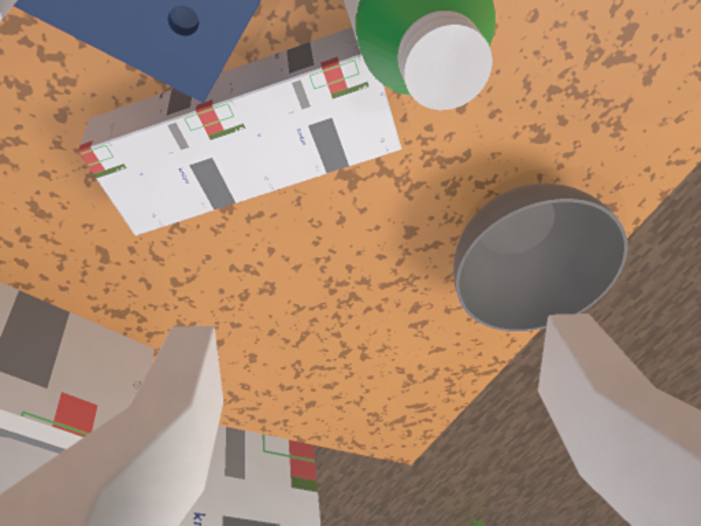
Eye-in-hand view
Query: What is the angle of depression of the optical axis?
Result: 49 degrees
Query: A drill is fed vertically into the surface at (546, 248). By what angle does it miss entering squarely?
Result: 42 degrees
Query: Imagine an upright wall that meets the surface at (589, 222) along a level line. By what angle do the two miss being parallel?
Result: 34 degrees
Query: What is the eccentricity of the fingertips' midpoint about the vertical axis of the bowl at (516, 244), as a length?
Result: 19 cm
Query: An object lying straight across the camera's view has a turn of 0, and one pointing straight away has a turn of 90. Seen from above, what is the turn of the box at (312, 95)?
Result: 17 degrees
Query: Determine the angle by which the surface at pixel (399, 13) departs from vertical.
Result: 31 degrees
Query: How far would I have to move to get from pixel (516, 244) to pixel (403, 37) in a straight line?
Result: 22 cm
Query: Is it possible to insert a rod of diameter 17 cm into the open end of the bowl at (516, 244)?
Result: no
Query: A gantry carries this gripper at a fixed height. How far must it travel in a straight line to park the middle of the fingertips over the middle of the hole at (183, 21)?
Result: 5 cm
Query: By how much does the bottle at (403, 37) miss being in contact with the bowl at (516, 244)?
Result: 10 cm
